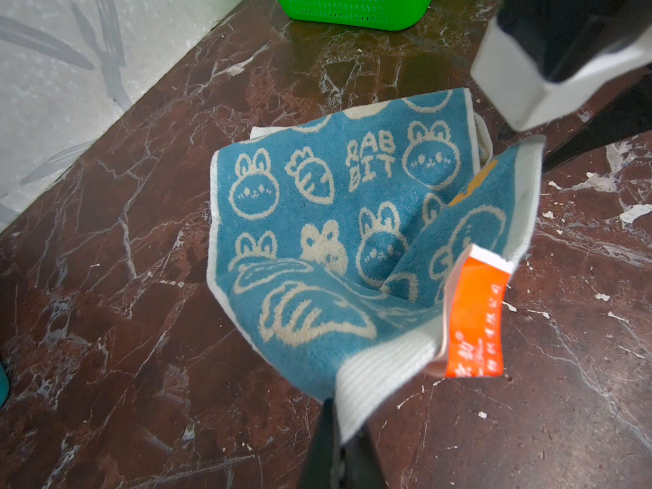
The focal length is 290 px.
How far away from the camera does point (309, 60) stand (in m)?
0.38

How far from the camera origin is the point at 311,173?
288mm

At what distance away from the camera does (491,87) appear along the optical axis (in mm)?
97

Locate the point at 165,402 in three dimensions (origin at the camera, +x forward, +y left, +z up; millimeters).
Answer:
(251, 132, -123)

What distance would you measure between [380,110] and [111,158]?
34.1 cm

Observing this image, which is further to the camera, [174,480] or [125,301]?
[125,301]

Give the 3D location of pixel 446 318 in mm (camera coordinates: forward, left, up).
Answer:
(97, -41, -23)

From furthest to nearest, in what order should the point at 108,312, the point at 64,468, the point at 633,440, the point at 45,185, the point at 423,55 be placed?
the point at 45,185 > the point at 423,55 > the point at 108,312 > the point at 64,468 > the point at 633,440

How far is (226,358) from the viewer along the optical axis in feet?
0.83

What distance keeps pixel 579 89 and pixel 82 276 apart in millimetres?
417

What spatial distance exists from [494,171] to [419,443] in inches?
6.78

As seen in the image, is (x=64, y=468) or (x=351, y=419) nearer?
(x=351, y=419)

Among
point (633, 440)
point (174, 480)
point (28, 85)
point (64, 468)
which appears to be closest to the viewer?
point (633, 440)

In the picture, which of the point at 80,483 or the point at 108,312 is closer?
the point at 80,483

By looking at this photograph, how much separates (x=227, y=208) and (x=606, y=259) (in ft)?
1.06

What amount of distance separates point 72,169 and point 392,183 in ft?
1.36

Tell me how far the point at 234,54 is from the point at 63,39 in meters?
0.20

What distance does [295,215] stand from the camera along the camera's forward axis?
11.01 inches

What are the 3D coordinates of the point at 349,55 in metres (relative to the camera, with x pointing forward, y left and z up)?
(0.362, -0.030, 0.216)

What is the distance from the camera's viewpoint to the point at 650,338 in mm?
182

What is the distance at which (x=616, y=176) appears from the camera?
22.7 cm

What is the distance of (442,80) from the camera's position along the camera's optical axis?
1.021ft

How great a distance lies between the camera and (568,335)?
0.20 m
